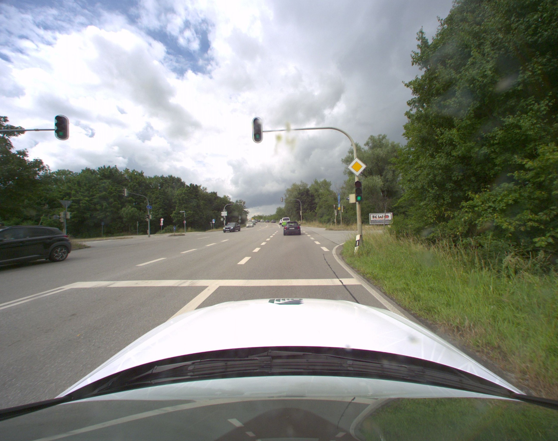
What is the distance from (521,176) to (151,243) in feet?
67.2

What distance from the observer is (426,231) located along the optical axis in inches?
412

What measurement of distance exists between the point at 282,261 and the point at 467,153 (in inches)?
291

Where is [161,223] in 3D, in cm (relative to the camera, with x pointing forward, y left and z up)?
(4342, 2528, -86)

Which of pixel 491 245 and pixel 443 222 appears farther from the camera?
pixel 443 222

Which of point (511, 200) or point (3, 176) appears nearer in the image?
point (511, 200)

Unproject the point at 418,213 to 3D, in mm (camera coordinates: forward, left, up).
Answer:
(10585, -6860, 273)

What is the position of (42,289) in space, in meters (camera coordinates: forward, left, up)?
(4.93, 5.67, -1.64)

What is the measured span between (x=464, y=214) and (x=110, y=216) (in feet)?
174

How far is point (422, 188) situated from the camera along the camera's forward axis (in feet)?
30.3

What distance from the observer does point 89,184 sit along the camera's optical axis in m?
44.3

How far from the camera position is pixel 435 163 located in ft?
26.5

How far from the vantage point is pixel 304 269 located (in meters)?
6.58

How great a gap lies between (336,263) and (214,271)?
4023 millimetres

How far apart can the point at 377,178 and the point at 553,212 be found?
114 ft

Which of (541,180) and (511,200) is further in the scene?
(511,200)

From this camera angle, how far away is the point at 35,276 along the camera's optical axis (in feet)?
20.5

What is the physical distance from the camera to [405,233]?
1310 centimetres

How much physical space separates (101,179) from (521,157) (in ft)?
206

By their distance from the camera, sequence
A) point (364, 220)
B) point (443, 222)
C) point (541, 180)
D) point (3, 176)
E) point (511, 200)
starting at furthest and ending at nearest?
point (364, 220)
point (3, 176)
point (443, 222)
point (511, 200)
point (541, 180)

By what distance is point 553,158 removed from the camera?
473 centimetres

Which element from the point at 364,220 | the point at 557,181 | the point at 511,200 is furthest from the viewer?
the point at 364,220

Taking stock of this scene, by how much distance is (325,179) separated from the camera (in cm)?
7151
